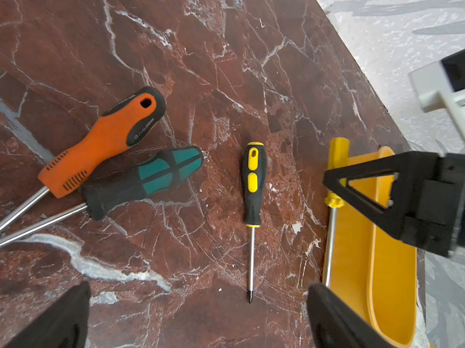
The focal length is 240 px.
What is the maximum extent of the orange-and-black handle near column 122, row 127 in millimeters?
97
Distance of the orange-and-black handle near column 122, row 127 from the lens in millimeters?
168
